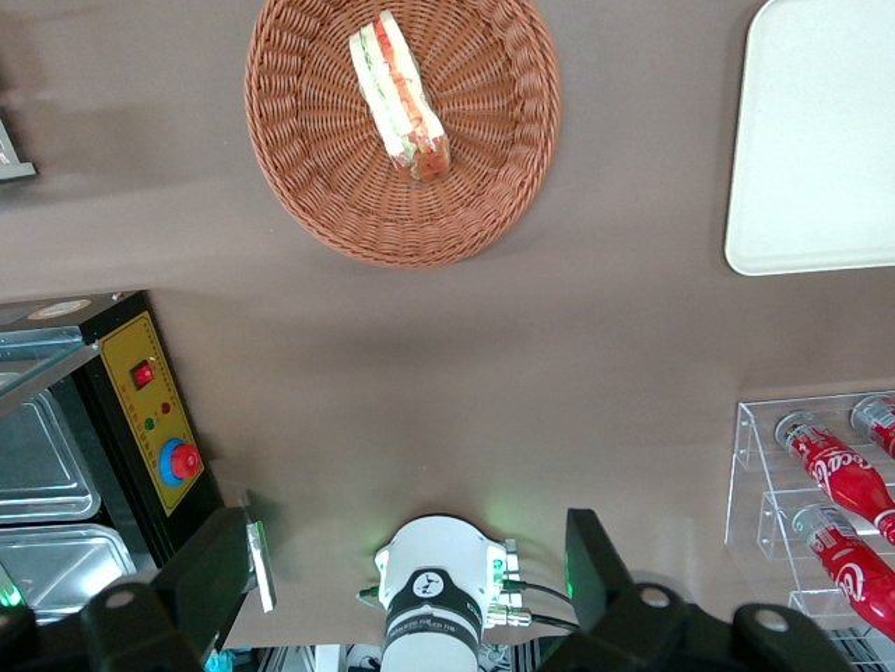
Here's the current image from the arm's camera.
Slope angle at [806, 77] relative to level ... 0°
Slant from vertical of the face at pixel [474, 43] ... 88°
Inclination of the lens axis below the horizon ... 67°
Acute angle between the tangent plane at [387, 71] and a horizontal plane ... 27°
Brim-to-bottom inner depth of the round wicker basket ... 4.6 centimeters
